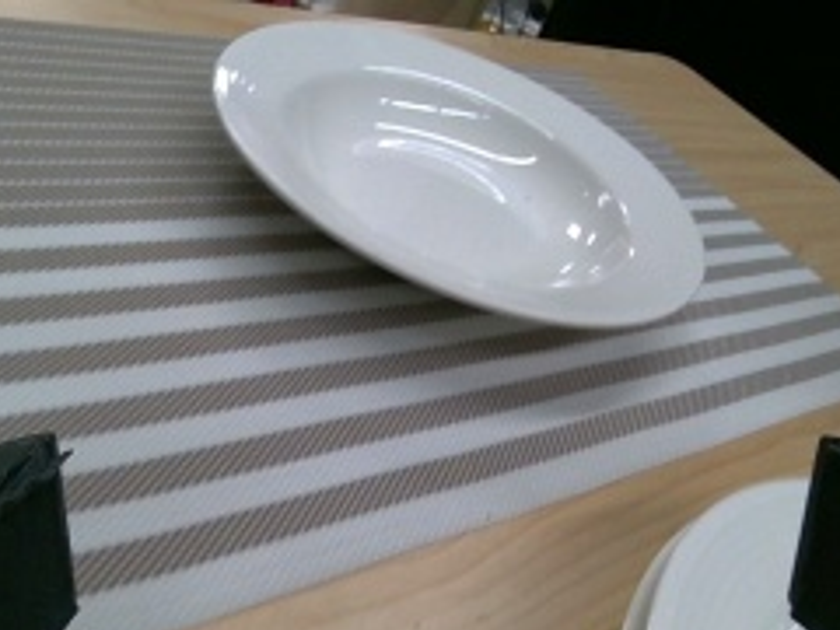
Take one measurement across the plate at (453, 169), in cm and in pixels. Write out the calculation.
Actual size ≈ 20.4 cm
Edge pixels: (221, 55), (694, 292)
Size in the image = √((694 − 221)² + (292 − 55)²) = 529 px
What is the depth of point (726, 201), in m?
0.46
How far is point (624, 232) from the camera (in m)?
0.33
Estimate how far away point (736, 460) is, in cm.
28.9
